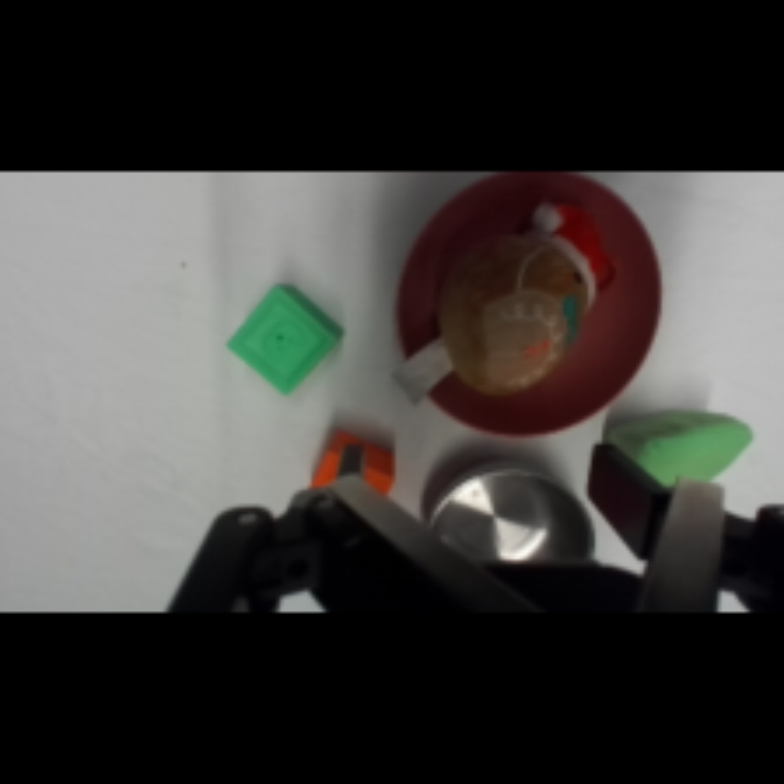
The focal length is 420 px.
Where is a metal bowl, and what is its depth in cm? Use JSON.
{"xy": [505, 512], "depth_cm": 37.7}
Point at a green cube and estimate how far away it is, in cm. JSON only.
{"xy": [288, 337], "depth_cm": 29.8}
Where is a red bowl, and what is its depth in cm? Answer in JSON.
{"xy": [617, 337], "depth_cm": 31.9}
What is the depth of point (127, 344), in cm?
34.5
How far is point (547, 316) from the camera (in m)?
0.259
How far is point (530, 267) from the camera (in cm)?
25.7
